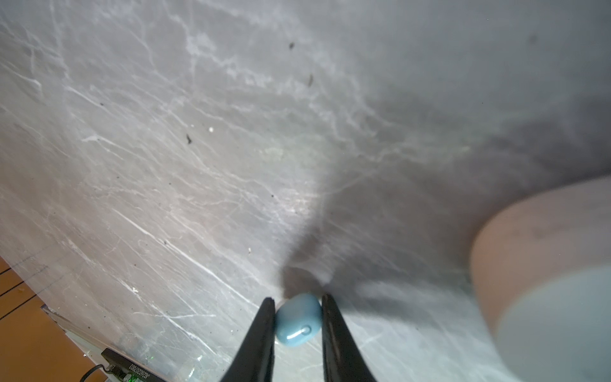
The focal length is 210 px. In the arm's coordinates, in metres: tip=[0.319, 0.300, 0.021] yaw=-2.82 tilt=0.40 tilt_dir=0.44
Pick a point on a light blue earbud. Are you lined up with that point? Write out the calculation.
Light blue earbud: pixel (299, 319)
Spot straight below the gripper: (296, 306)
Offset right in the picture ≈ 0.005 m
Offset up in the picture ≈ 0.005 m, after correcting for the viewing angle (in raw pixels, the point is below the landing spot)
Picture right, in the arm's axes = (cos(yaw), sin(yaw)) = (cos(-2.82), sin(-2.82)) = (-0.949, -0.316)
Picture up, in the arm's axes = (-sin(yaw), cos(yaw)) = (0.316, -0.949)
Move = offset right × picture right + offset up × picture up = 0.005 × (-0.949, -0.316) + 0.005 × (0.316, -0.949) = (-0.003, -0.006) m
Target = tip + move = (0.319, 0.300) + (-0.003, -0.006) = (0.316, 0.294) m
Length of the move = √((-0.003)² + (-0.006)²) = 0.007 m
Lined up (within 0.02 m)? 0.007 < 0.02, so yes
